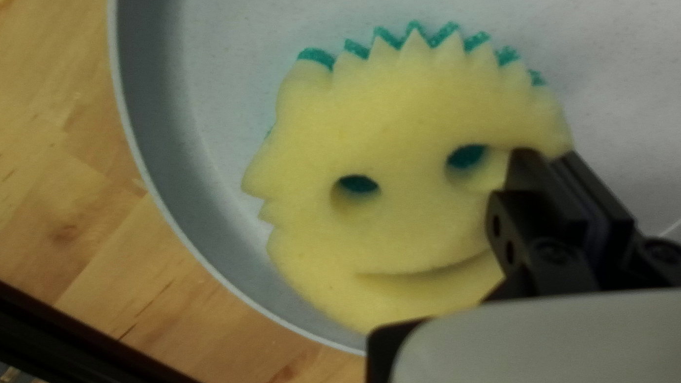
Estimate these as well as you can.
- dist the surface at column 310, row 138 to the surface at column 56, row 55 (inches): 4
- nearest to cam (the surface at column 310, row 138|the surface at column 51, row 82): surface at column 310, row 138
- depth at the surface at column 194, row 343 (inches): 10
- the grey plate at column 238, row 3 camera range (inches): 7
- nearest pick (the surface at column 558, row 338, the surface at column 645, row 115): surface at column 558, row 338
- lens-to-surface at column 56, row 55 distance (inches): 7
